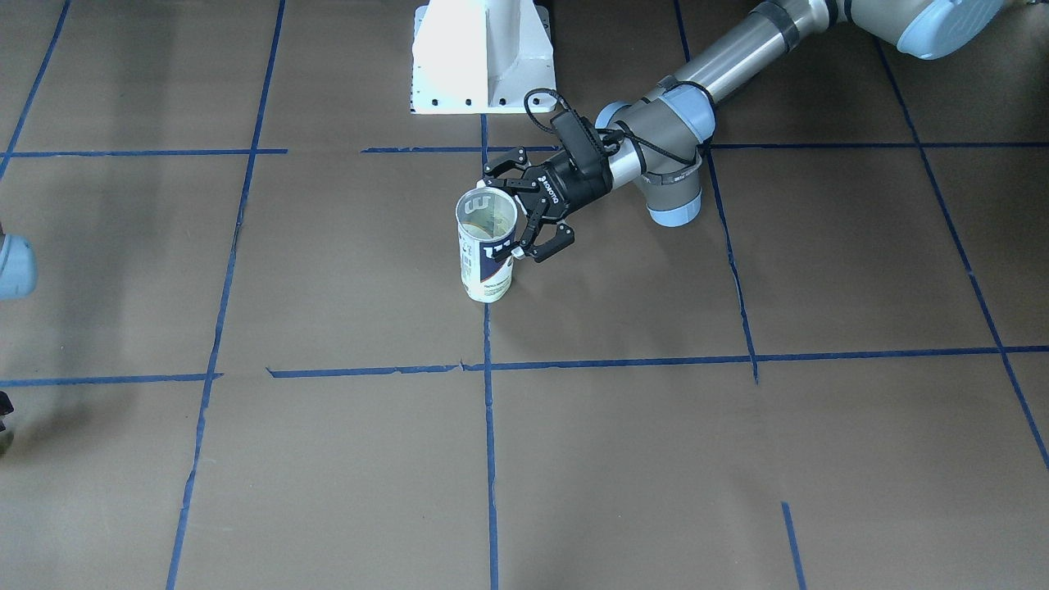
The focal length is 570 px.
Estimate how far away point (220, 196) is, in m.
0.933
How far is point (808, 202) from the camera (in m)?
0.983
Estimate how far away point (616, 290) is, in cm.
89.5
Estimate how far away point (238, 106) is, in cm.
101.2
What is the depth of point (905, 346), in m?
0.880
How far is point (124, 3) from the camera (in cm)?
110.1
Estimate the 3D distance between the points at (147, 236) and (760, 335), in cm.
97.4
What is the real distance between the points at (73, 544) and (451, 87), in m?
0.879
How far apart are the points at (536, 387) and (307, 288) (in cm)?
38.5
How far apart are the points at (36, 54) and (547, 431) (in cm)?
113.6
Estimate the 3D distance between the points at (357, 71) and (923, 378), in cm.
108.7
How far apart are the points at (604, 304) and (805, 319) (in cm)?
31.5
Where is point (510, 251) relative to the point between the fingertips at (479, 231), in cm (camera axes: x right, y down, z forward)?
4.1, 2.8, -1.8
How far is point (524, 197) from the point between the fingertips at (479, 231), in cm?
7.2
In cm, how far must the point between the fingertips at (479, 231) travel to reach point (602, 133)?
19.7
